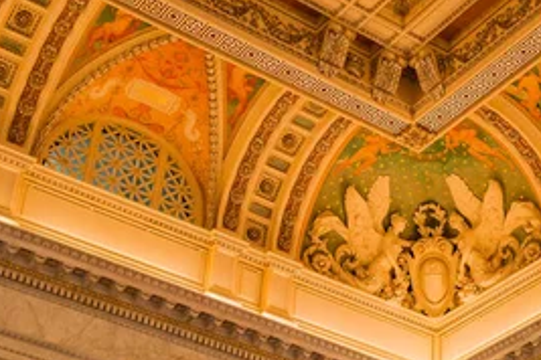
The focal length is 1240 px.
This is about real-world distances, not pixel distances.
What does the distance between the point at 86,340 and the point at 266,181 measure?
3.29m

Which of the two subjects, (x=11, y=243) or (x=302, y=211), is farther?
(x=302, y=211)

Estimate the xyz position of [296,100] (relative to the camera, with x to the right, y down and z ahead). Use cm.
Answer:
(31, -92, 1440)

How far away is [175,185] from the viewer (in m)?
14.5

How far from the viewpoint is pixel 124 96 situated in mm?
14315

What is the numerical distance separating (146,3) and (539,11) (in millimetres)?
3778

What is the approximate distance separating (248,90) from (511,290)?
386cm

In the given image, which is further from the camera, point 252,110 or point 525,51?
point 252,110

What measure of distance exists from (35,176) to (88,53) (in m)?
1.53

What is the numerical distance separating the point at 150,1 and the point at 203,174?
313 cm

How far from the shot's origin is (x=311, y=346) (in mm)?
13553

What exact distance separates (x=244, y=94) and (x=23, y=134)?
2576 millimetres

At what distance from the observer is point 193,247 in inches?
554

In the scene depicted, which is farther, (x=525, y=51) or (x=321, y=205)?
(x=321, y=205)

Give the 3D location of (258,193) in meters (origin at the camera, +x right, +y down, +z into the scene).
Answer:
(-0.14, 0.16, 14.76)

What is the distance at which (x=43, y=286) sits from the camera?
41.0 feet

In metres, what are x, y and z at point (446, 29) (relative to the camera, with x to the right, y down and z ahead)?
(1.88, -1.61, 13.19)

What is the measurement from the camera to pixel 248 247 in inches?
563

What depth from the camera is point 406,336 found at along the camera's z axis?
15.0 meters

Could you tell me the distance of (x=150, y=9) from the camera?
12.2 m

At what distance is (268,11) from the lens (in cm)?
1272
